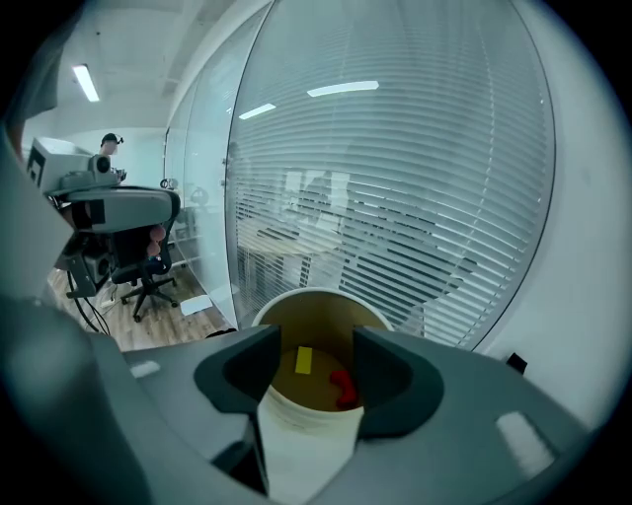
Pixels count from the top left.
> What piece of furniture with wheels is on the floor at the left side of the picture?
An office chair
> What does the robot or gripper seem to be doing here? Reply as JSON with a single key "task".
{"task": "handling a round container with small colored objects inside"}
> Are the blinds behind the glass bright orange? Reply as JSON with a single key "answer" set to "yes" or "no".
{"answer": "no"}
> camera distance: the yellow block at 303,360 less than the spot at pixel 257,278?
Yes
